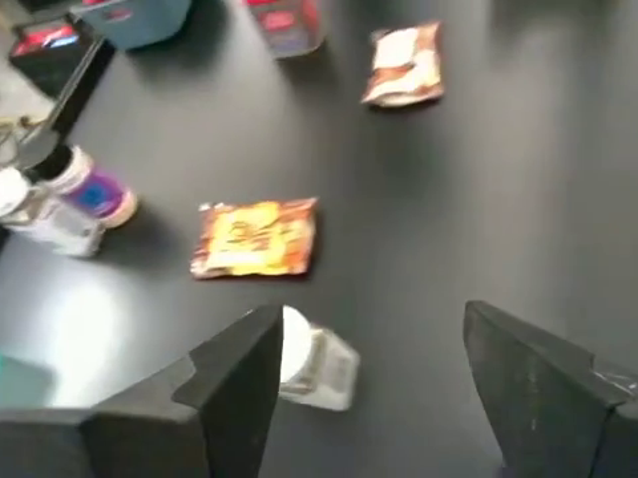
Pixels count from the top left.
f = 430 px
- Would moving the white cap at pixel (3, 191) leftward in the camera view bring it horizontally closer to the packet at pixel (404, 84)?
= no
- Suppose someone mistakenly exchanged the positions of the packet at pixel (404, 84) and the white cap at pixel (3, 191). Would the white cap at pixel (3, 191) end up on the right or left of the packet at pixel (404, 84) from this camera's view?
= right
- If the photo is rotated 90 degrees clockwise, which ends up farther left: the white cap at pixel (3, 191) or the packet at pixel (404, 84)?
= the white cap
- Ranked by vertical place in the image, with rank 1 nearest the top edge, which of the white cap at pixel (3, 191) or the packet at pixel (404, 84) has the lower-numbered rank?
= the packet
